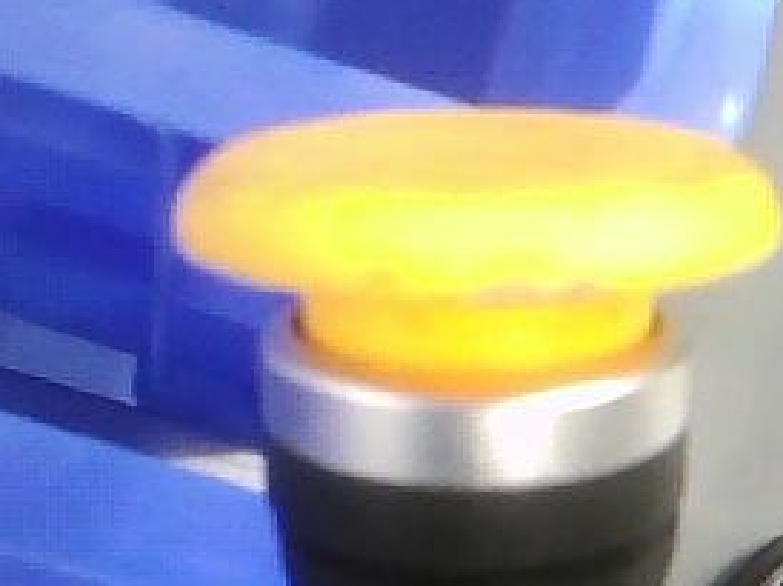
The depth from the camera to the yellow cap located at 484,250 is 8.0 centimetres.
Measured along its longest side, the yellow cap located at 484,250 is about 3.7 centimetres.
